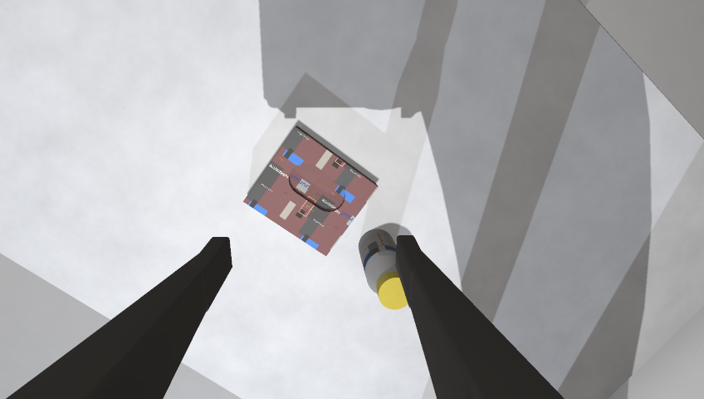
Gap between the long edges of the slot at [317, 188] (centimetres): 3.4
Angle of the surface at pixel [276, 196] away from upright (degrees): 90
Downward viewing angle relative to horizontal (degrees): 76
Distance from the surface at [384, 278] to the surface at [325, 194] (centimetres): 12.1
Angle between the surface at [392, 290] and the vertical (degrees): 90
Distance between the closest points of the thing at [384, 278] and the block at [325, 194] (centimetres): 2.6
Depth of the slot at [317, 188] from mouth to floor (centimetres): 0.9
